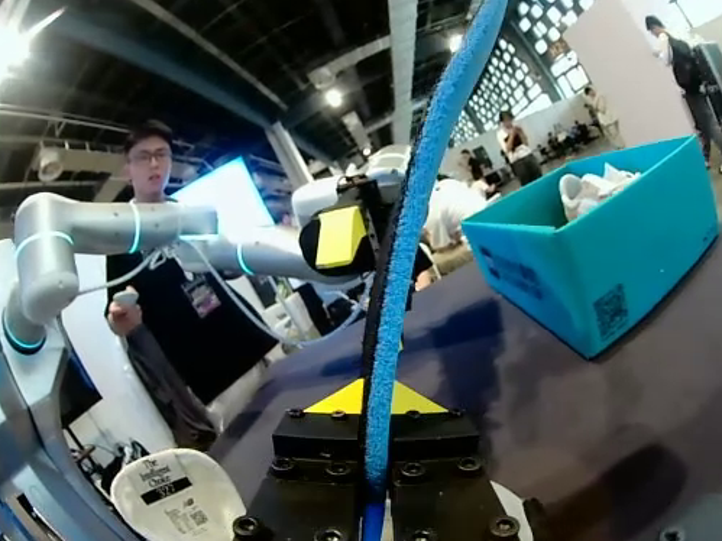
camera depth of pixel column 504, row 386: 0.29 metres
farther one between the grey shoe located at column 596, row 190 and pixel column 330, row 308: pixel column 330, row 308
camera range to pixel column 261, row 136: 6.37 metres
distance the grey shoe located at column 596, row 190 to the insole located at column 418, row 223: 0.46 metres
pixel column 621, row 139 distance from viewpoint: 3.72 metres
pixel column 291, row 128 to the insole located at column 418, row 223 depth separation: 6.58 metres
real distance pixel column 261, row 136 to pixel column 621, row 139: 7.67 metres
